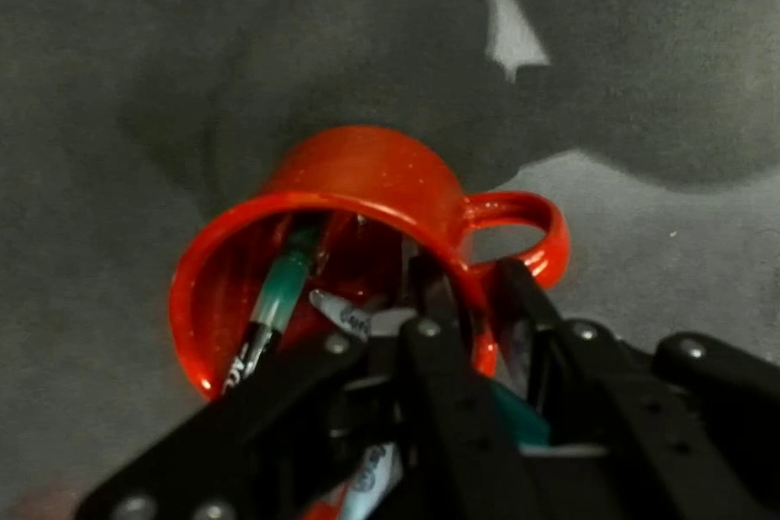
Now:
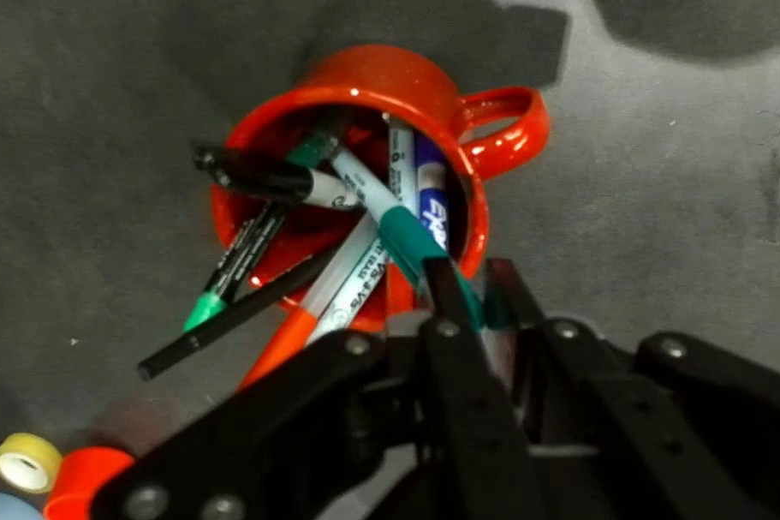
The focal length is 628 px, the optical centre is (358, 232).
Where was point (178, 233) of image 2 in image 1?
[118, 314]
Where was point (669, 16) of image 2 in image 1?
[677, 124]
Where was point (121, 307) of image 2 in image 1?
[45, 390]
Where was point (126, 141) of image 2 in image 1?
[64, 210]
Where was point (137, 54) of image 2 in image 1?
[85, 116]
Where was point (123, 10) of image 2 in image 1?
[72, 67]
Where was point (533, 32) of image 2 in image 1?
[532, 129]
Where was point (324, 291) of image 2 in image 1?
hidden
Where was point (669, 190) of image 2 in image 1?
[665, 303]
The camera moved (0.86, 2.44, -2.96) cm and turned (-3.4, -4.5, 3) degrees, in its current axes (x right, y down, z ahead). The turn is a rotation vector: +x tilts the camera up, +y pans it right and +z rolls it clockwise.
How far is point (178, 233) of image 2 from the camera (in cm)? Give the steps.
In image 1: (118, 314)
Lens distortion: small
With the camera's turn undone = (118, 314) rotated by (3.4, 4.5, -3) degrees = (178, 285)
Shift in y = 285 − 233 = 52 px
Pixels from centre = 285 − 232 = 53 px
Depth = (focal length × move down − pixels from centre × move ahead) / shift = (628 × 2.44 − 53 × (-2.96)) / 52 = (1532.32 − (-156.88)) / 52 = 1689.2 / 52 = 32.5 cm
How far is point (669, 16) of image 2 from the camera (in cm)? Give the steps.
In image 1: (677, 124)
Lens distortion: small
With the camera's turn undone = (677, 124) rotated by (3.4, 4.5, -3) degrees = (739, 60)
Shift in x = 739 − 669 = 70 px
Pixels from centre = 739 − 358 = 381 px
Depth = (focal length × move right − pixels from centre × move ahead) / shift = (628 × 0.86 − 381 × (-2.96)) / 70 = (540.08 − (-1127.76)) / 70 = 1667.84 / 70 = 23.8 cm
